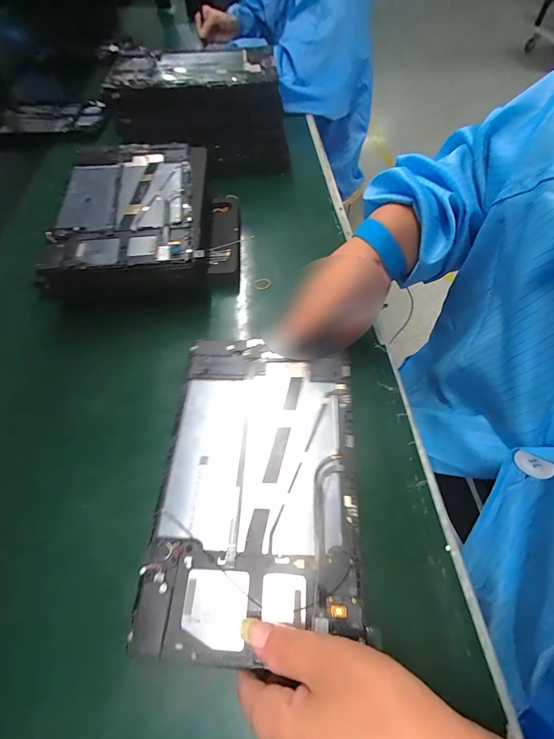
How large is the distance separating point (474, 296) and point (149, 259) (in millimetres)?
303

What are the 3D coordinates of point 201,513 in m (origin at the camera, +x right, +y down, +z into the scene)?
(-0.057, 0.107, 0.247)

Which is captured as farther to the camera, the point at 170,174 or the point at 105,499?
the point at 170,174

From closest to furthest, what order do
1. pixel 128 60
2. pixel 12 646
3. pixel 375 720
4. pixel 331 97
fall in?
pixel 375 720 < pixel 12 646 < pixel 128 60 < pixel 331 97

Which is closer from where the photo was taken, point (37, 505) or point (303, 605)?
point (303, 605)

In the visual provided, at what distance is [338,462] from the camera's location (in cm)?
26.0

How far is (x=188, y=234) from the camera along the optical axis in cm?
35.8

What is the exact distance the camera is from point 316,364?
1.011 ft

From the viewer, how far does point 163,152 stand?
0.439 m

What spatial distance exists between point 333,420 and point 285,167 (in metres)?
0.459

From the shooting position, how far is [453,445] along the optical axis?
274 millimetres

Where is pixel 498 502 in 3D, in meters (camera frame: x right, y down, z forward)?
(0.149, 0.090, 0.222)

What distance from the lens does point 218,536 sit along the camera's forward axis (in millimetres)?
237

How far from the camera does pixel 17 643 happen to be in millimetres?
234

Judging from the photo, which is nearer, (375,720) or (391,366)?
(375,720)

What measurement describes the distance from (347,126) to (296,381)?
0.807m

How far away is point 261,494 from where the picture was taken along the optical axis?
0.250m

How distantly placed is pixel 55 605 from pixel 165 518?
10.4 cm

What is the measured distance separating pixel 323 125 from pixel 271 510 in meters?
0.923

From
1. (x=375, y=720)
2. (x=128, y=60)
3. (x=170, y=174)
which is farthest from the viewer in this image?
(x=128, y=60)

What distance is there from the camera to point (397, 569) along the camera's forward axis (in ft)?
0.832

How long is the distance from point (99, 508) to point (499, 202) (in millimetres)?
387

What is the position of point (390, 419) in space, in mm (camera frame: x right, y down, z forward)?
(108, 47, 315)
